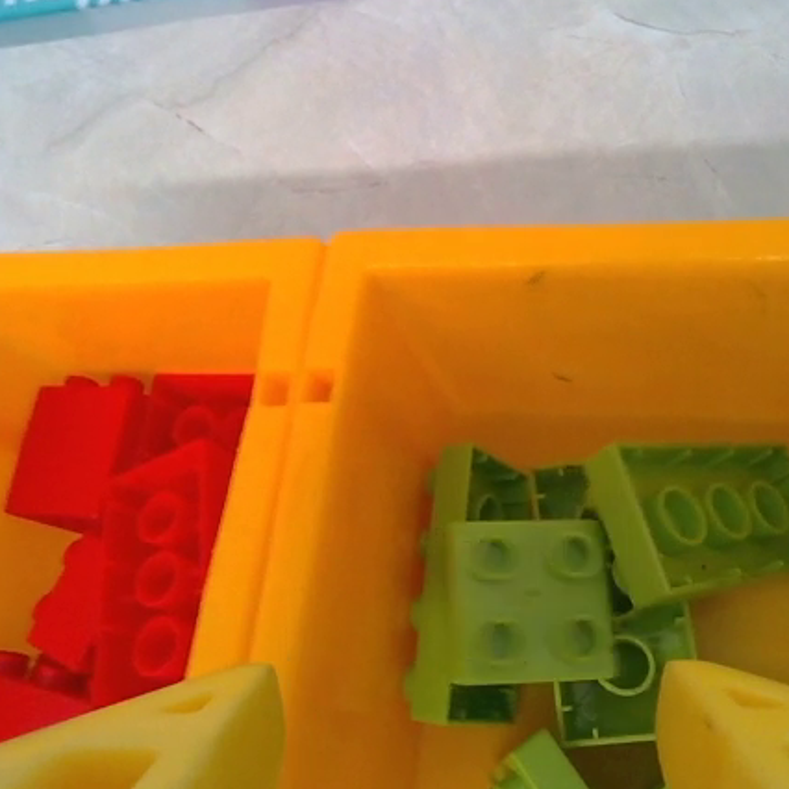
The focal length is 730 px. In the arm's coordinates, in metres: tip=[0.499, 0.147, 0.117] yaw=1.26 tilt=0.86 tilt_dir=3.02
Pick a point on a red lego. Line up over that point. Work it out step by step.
Red lego: pixel (84, 423)
Spot straight below the gripper: (550, 707)
Gap right in the picture ≈ -0.124 m
Gap up in the picture ≈ 0.076 m
Picture right, in the arm's axes = (cos(yaw), sin(yaw)) = (cos(1.26), sin(1.26)) = (0.306, 0.952)
Picture up, in the arm's axes = (-sin(yaw), cos(yaw)) = (-0.952, 0.306)
Move = gap right * picture right + gap up * picture up = -0.124 * (0.306, 0.952) + 0.076 * (-0.952, 0.306) = (-0.110, -0.095) m
Target = tip + move = (0.499, 0.147) + (-0.110, -0.095) = (0.389, 0.052) m
Length of the move = sqrt((-0.110)^2 + (-0.095)^2) = 0.145 m
Lined up already (within 0.02 m)? 0.145 >= 0.02, so no
